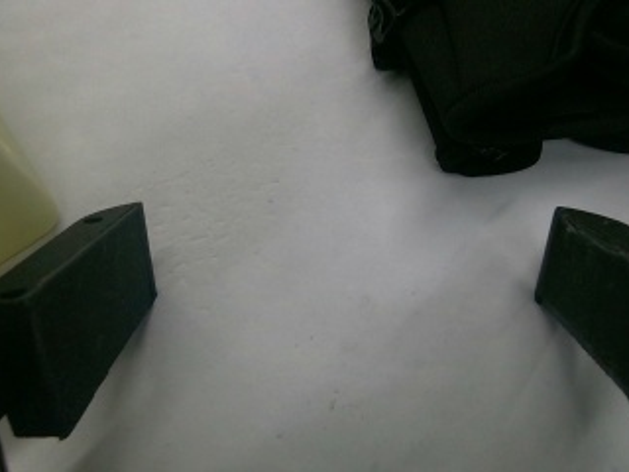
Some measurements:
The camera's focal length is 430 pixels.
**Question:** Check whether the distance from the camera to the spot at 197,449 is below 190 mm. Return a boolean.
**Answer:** True

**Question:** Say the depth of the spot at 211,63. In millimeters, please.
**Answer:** The spot at 211,63 sits about 126 mm away.

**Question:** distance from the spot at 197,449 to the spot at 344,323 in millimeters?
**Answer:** 39 mm

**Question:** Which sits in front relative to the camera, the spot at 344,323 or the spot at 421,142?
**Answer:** Closer: the spot at 344,323

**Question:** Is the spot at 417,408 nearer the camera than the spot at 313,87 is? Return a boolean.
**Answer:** True

